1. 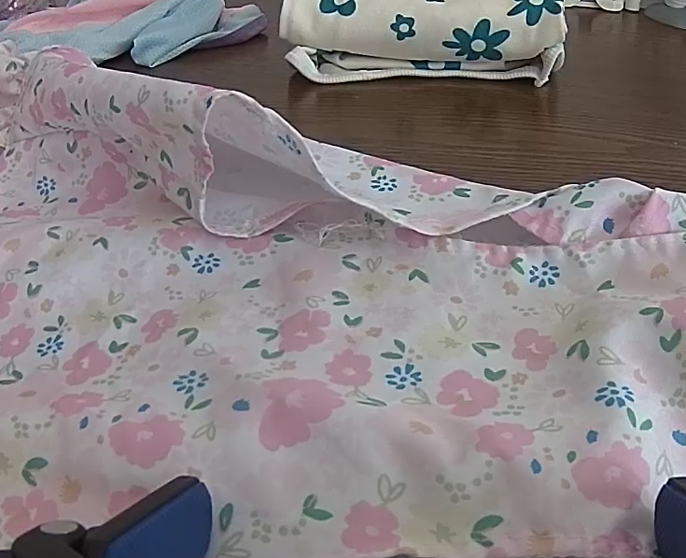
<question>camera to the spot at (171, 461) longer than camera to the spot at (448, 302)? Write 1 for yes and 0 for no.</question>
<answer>0</answer>
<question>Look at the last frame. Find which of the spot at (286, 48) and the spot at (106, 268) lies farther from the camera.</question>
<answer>the spot at (286, 48)</answer>
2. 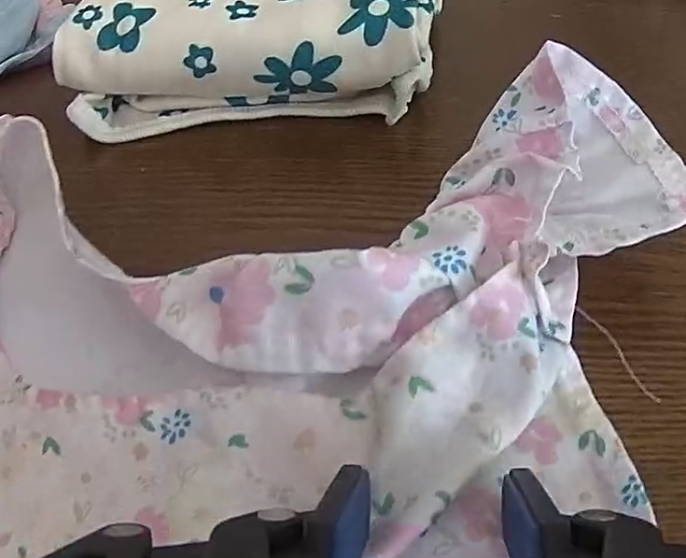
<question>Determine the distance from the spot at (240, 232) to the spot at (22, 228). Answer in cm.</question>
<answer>8.9cm</answer>
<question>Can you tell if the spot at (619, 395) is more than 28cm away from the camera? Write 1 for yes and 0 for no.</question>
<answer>0</answer>
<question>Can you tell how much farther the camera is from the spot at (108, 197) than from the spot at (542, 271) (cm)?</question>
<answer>8.4cm</answer>
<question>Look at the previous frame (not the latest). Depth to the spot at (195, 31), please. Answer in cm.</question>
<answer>47.6cm</answer>
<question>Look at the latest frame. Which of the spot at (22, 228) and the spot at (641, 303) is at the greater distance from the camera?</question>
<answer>the spot at (22, 228)</answer>
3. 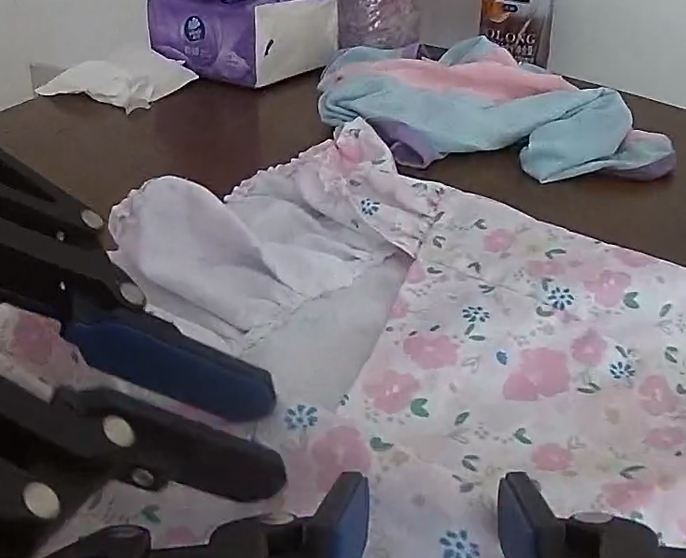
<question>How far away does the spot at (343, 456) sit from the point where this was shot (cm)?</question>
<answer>19.5cm</answer>
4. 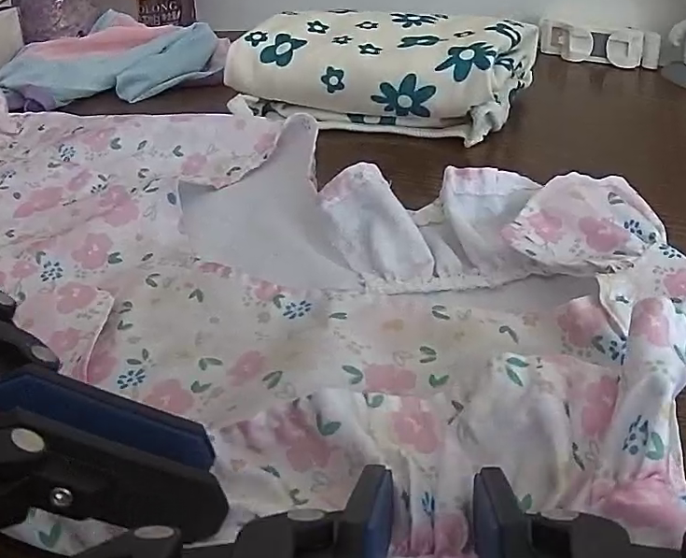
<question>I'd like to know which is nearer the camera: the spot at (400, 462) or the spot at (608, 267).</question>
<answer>the spot at (400, 462)</answer>
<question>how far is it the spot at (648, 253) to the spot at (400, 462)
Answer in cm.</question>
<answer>13.5cm</answer>
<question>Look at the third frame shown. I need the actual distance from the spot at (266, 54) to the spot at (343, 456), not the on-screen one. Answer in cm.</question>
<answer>39.4cm</answer>
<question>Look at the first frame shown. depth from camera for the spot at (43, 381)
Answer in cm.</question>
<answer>19.7cm</answer>
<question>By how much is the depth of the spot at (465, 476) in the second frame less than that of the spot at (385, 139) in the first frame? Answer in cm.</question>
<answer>17.9cm</answer>
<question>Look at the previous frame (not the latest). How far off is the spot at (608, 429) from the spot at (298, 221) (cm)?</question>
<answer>17.1cm</answer>
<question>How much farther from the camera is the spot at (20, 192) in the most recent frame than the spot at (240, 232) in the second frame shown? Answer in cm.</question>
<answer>9.6cm</answer>
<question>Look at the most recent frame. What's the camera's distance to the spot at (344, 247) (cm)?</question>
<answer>26.8cm</answer>
